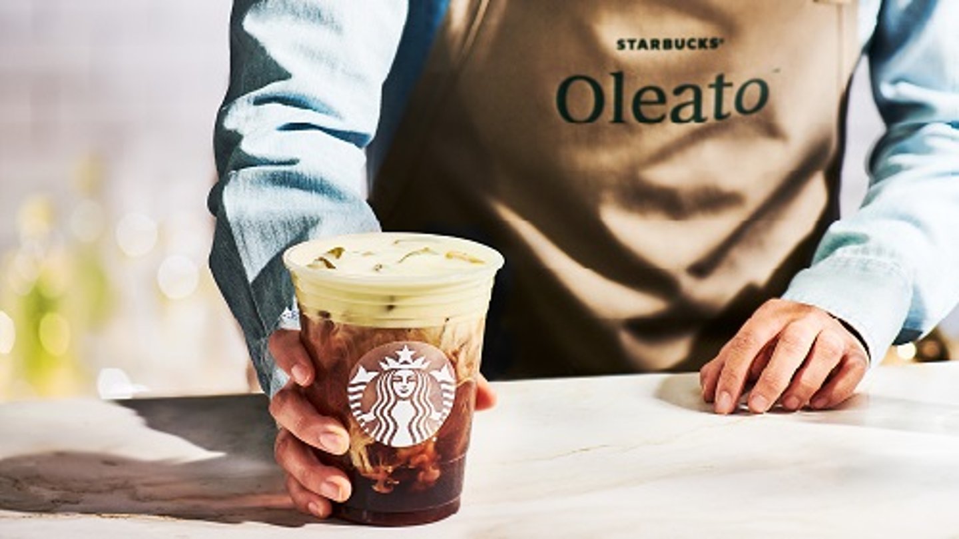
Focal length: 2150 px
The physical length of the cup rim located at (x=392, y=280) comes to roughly 3.9 inches.
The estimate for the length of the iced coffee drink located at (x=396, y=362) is 5.2 inches.
